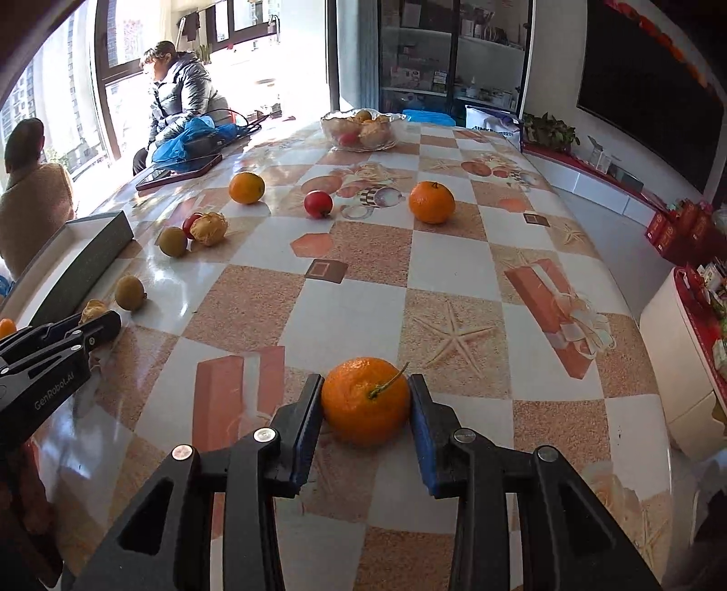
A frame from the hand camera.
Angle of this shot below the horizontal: 47°
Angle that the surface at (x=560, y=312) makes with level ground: 3°
